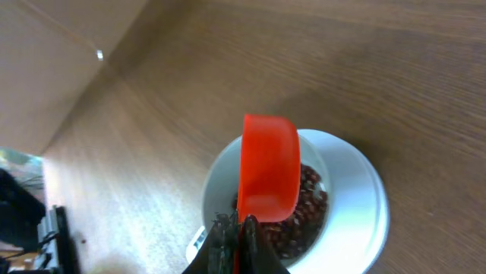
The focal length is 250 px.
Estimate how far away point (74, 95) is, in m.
0.805
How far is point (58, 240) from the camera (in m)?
0.487
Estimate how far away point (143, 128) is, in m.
0.511
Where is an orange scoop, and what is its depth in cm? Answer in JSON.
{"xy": [270, 157], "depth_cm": 10.6}
